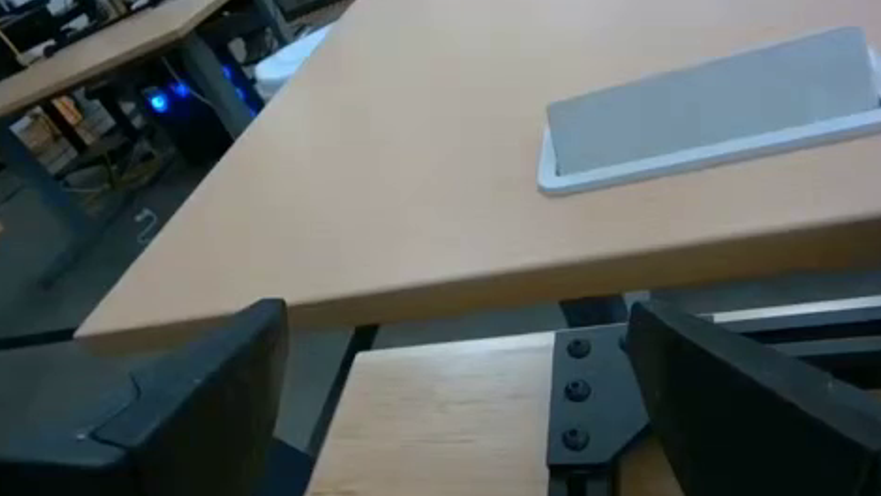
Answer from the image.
**What two moves in the plane perpendicular to the gripper's axis would put the TCP in line with the grey plate @ (718, 113) (cm)?**
13.6 to the right / 0.6 up

**Depth estimate for the grey plate @ (718, 113), please. Measure in cm. Number only.**
28.4

